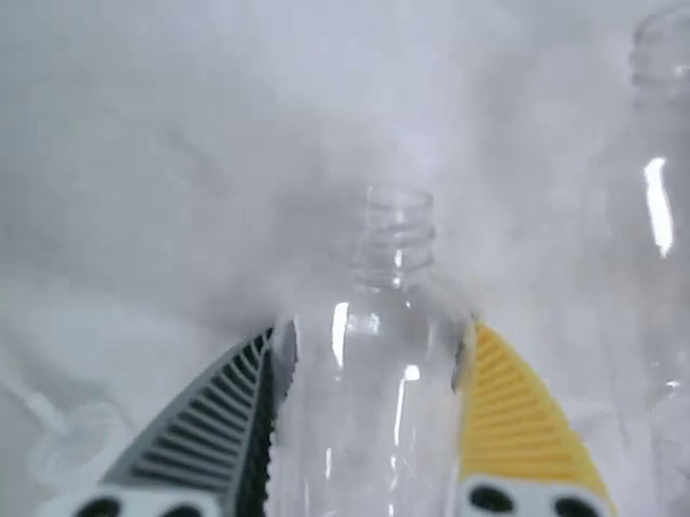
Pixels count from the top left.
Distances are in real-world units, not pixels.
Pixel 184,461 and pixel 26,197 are 6.3 centimetres apart.
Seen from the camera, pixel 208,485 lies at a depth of 8.0 centimetres.
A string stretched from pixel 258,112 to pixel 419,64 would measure 3.2 centimetres.
